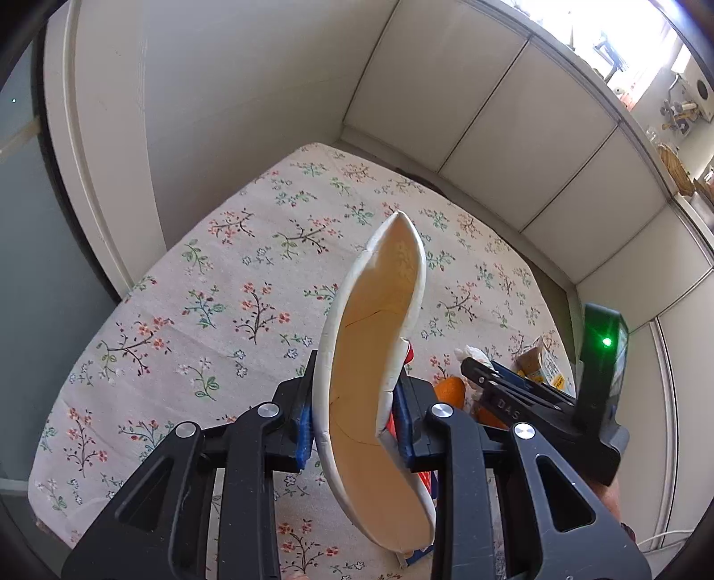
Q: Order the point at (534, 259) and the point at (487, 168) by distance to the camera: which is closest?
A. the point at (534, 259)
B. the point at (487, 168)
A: B.
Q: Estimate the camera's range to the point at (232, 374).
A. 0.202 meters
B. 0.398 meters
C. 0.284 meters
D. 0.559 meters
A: A.
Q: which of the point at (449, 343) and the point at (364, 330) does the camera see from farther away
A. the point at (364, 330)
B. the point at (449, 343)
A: B.
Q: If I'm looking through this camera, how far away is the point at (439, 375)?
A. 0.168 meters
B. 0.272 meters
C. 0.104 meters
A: B.
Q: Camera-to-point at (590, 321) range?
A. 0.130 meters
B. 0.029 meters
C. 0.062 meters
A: A.
